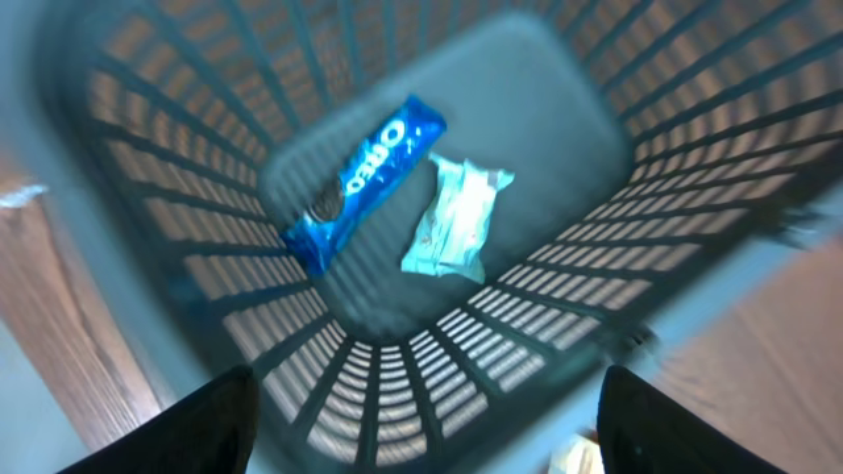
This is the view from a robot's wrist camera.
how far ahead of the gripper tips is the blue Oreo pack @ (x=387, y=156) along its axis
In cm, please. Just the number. 32.5
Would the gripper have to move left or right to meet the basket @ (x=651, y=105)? right
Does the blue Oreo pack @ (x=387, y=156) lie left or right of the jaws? left
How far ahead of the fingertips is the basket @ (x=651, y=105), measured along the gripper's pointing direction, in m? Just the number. 0.350
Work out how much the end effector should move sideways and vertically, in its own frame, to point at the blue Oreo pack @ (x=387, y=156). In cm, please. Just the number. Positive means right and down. (-3.4, 3.5)
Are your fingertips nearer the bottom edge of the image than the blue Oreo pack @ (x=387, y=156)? yes
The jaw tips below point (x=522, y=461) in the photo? no
